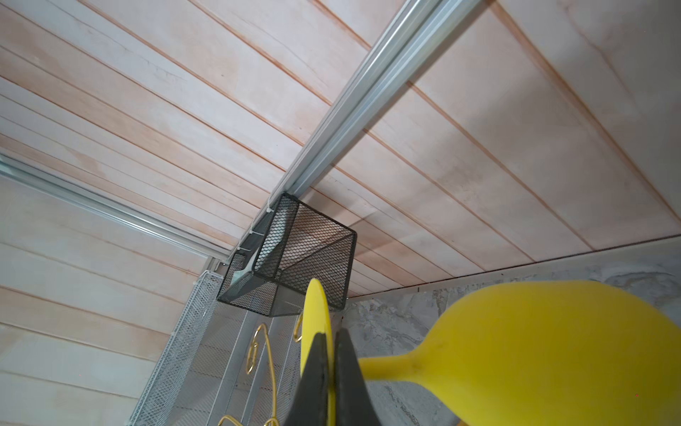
- How far apart are pixel (455,209) and pixel (285,191) in real space, point to point?
- 245 millimetres
- Judge whether pixel (285,191) lies more than 200 millimetres away from the camera.
- yep
- Figure out the depth difference between pixel (455,209) and the closer pixel (227,44)
- 94 millimetres
- From this vantage point, how far off is pixel (530,58)?
- 192 millimetres
- Could you figure out which of pixel (154,358) and pixel (271,33) is farther away?
- pixel (154,358)
